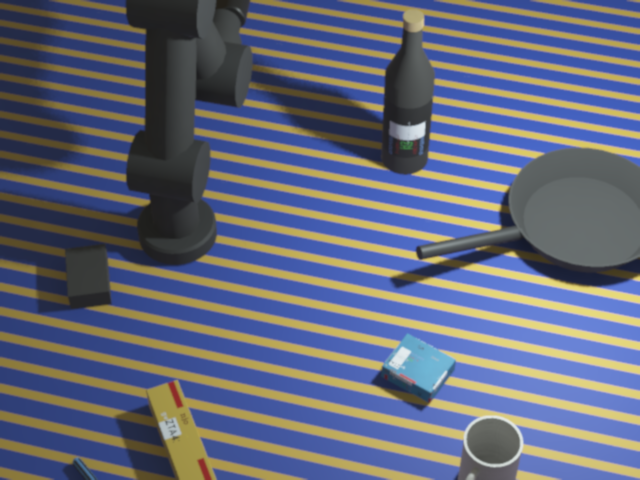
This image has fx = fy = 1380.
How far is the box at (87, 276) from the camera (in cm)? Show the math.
Physical size ≈ 6.0 cm
Opposite edges: (67, 278), (108, 275)
Apparent size = √((108 - 67)² + (278 - 275)²) = 41 px
Depth = focal length × physical size / apparent size = 1380 × 6.0 / 41 = 202.0 cm
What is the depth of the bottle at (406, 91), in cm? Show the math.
Physical size ≈ 7.4 cm
Opposite edges: (384, 90), (433, 94)
Apparent size = √((433 - 384)² + (94 - 90)²) = 49 px
Depth = focal length × physical size / apparent size = 1380 × 7.4 / 49 = 208.4 cm
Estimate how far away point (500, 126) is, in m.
2.276
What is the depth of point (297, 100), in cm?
231.6
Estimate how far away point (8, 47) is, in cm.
240.2
